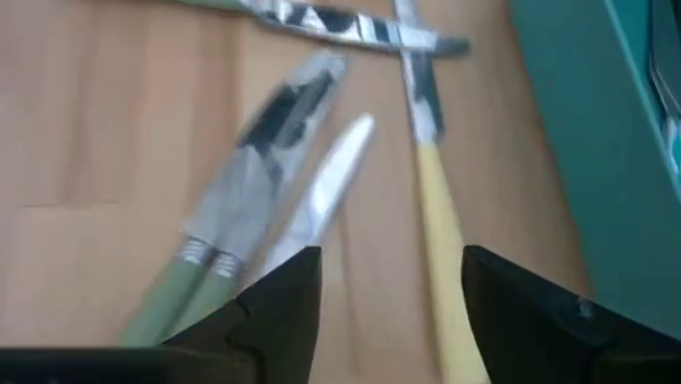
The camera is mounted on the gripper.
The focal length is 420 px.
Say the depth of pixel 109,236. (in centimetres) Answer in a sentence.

Its depth is about 17.7 centimetres.

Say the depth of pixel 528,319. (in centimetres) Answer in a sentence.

Its depth is about 7.3 centimetres.

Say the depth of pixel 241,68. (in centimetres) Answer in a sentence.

Its depth is about 20.7 centimetres.

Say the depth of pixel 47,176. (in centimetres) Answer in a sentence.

Its depth is about 18.3 centimetres.

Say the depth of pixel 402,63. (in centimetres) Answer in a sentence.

Its depth is about 21.5 centimetres.

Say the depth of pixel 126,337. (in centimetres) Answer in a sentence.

Its depth is about 16.1 centimetres.

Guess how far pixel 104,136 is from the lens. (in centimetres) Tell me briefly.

Roughly 19.1 centimetres.

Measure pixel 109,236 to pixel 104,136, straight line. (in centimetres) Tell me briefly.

Roughly 4.7 centimetres.

